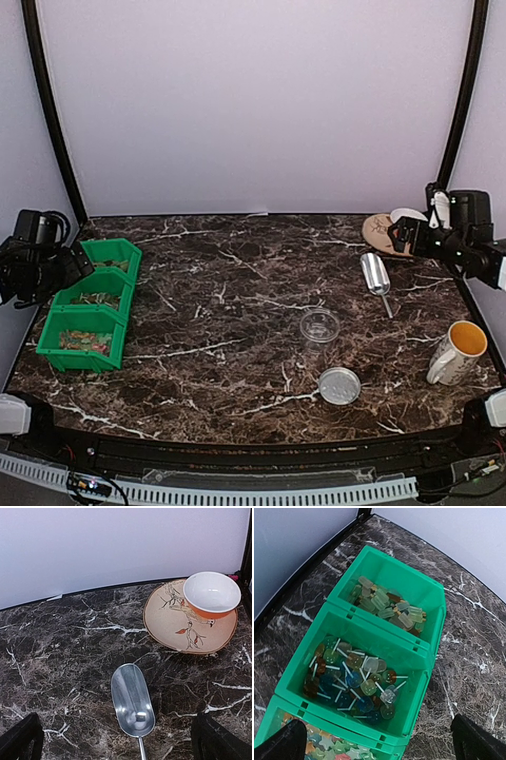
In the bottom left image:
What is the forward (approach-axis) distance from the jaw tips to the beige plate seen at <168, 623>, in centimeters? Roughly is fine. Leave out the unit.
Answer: 27
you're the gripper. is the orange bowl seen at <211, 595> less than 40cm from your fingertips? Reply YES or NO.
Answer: YES.
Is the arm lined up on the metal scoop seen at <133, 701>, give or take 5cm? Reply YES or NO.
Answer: NO.
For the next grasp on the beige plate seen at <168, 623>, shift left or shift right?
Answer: right
